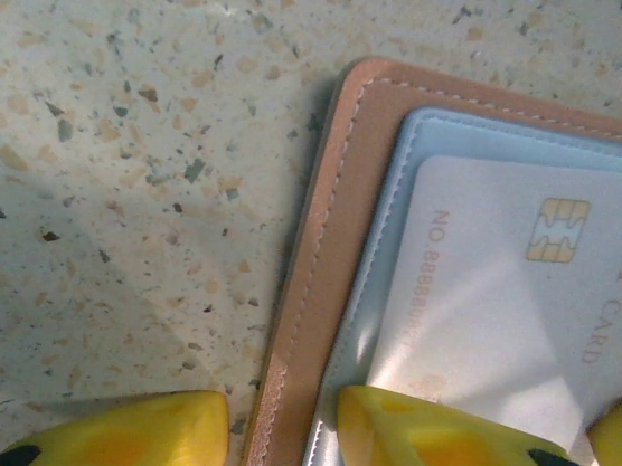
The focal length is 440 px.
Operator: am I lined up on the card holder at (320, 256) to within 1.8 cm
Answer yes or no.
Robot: no
